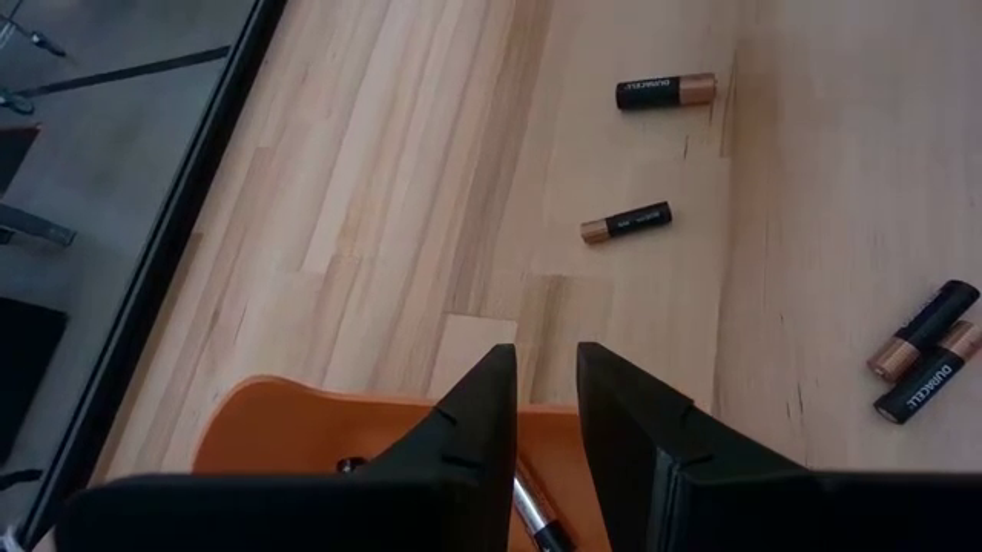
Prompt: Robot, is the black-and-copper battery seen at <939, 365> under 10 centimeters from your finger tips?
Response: no

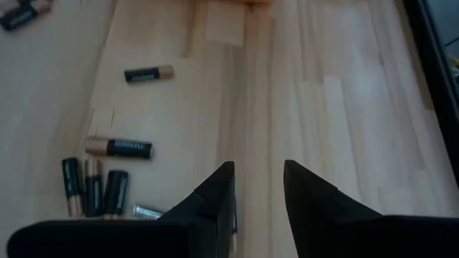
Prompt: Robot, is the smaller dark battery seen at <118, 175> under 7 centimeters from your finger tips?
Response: no

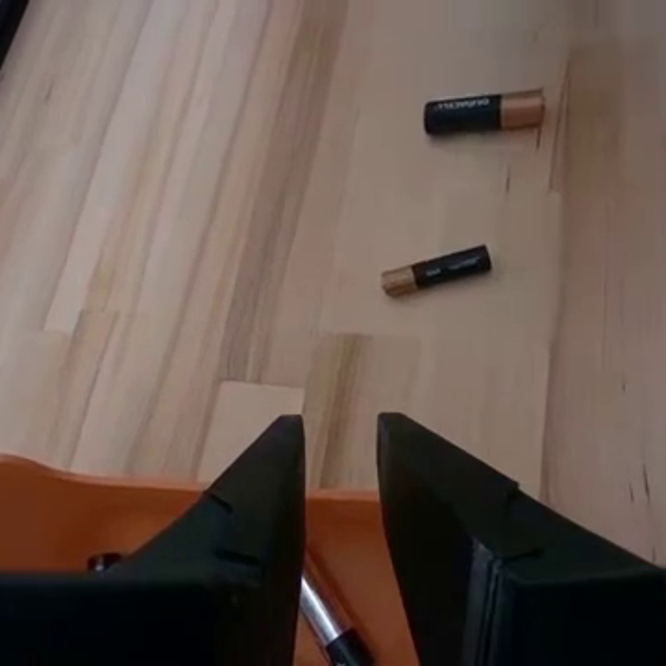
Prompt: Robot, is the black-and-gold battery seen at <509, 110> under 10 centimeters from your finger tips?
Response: no

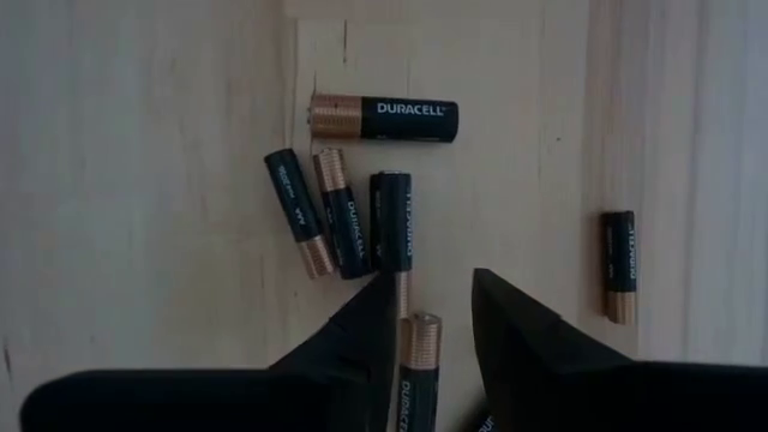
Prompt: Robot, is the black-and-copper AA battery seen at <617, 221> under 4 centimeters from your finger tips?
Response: no

